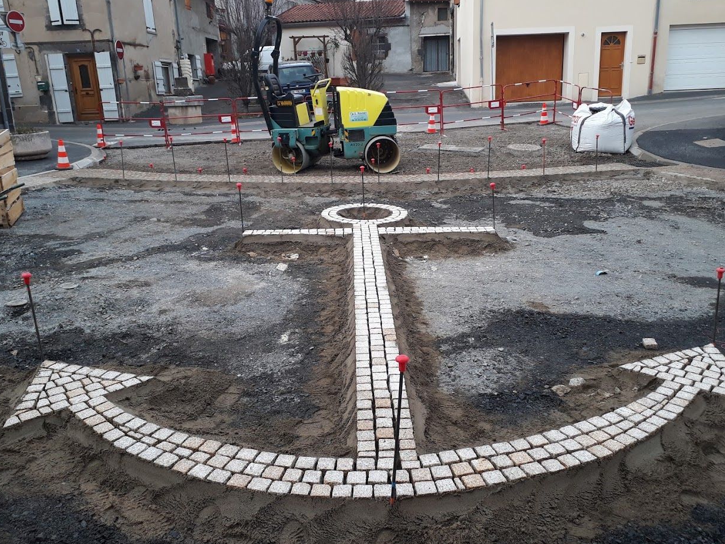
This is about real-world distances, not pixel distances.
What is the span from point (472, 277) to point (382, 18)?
93.8ft

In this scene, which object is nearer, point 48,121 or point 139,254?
point 139,254

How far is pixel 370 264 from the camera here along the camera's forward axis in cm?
667

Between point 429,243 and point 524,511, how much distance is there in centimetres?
489

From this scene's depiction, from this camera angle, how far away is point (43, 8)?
2279 cm

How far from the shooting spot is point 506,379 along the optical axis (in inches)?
180

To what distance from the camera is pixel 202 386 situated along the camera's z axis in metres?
4.62

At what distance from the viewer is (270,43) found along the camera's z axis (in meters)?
13.3

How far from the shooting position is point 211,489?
3.47 m

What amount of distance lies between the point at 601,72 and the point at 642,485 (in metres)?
22.2

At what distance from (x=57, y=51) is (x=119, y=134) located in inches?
279

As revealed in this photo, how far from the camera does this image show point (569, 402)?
424cm

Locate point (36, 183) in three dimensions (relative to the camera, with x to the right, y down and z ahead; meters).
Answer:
(-6.24, -1.70, 12.07)

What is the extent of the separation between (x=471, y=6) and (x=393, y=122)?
13369mm

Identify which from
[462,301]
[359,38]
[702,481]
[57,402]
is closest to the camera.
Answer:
[702,481]

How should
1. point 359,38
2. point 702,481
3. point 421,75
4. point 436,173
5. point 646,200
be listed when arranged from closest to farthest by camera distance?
1. point 702,481
2. point 646,200
3. point 436,173
4. point 359,38
5. point 421,75

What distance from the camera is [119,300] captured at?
20.6 feet

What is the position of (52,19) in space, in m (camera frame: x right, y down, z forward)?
(-11.17, -9.09, 22.79)

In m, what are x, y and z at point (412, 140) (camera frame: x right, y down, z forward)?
(1.29, -3.35, 15.81)

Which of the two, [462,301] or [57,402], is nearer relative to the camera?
[57,402]

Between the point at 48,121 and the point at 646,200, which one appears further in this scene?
the point at 48,121

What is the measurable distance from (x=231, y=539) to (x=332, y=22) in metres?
37.0

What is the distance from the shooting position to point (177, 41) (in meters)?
28.3
